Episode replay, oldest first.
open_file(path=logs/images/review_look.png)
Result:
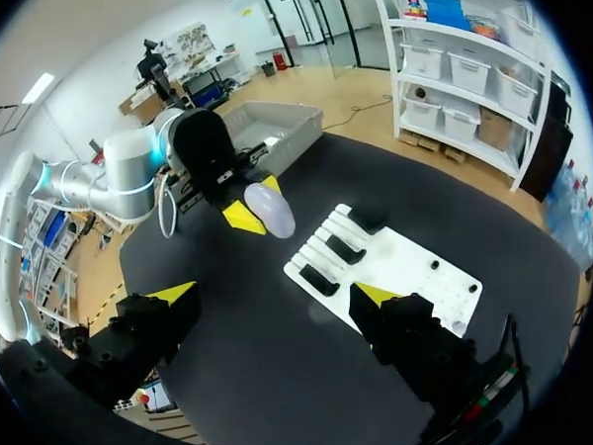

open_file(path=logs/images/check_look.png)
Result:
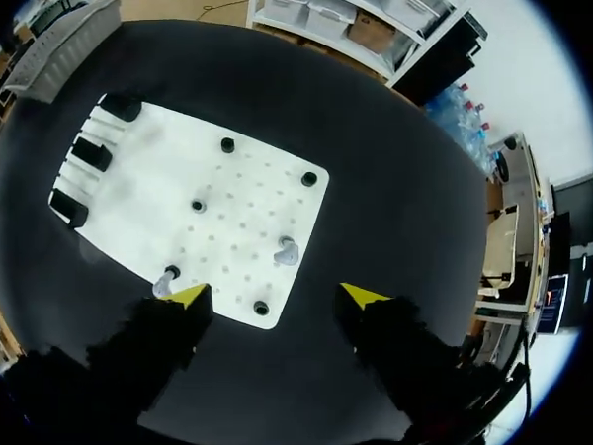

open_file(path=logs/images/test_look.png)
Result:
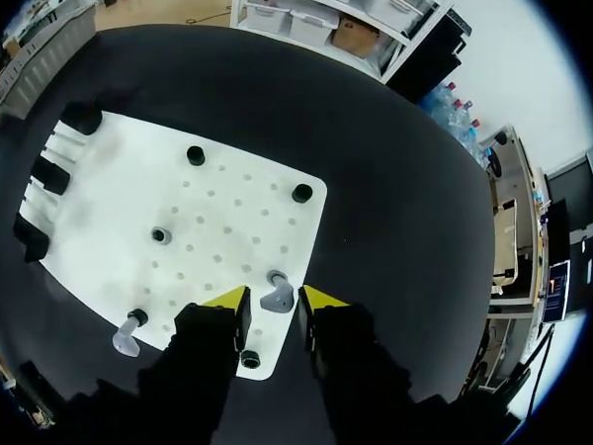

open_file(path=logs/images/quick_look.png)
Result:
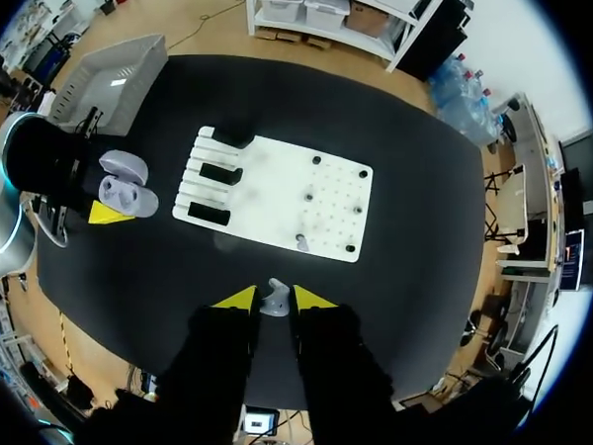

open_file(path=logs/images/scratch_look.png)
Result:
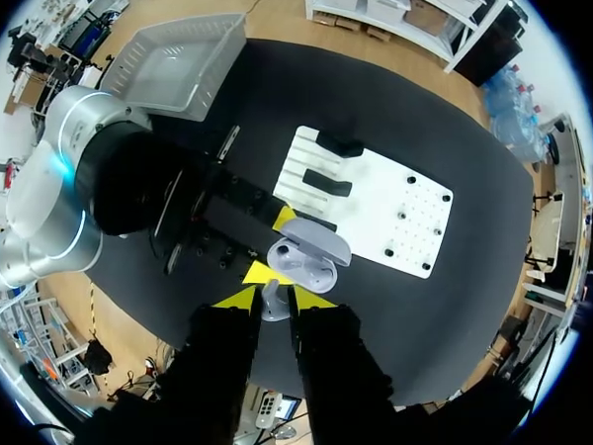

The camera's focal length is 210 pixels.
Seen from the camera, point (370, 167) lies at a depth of 11.8 inches.
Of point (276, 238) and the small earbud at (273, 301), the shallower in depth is the small earbud at (273, 301).
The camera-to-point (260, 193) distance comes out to 5.5 inches.
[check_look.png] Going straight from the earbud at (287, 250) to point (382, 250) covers 4.7 inches.
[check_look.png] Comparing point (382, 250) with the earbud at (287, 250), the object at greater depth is point (382, 250).
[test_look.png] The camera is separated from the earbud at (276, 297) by 3.9 inches.
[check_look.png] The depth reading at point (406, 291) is 8.6 inches.
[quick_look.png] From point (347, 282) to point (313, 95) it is 13.0 inches.
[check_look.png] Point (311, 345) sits 7.2 inches from the camera.
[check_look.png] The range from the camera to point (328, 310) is 7.5 inches.
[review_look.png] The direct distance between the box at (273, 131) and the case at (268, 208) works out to 20.3 inches.
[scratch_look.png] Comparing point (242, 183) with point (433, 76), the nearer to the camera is point (242, 183).
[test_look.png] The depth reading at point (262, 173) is 5.8 inches.
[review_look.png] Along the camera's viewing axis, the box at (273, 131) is 23.9 inches out.
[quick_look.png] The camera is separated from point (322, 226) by 12.3 inches.
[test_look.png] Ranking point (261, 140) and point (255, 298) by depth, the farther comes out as point (261, 140).
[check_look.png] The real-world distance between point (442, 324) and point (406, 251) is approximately 6.2 inches.
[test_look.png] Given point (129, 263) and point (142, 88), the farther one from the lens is point (142, 88).
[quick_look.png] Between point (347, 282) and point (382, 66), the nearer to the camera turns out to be point (347, 282).
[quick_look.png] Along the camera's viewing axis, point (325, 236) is 12.3 inches out.
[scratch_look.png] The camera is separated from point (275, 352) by 12.7 inches.
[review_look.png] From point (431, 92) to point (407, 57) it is 12.0 inches.
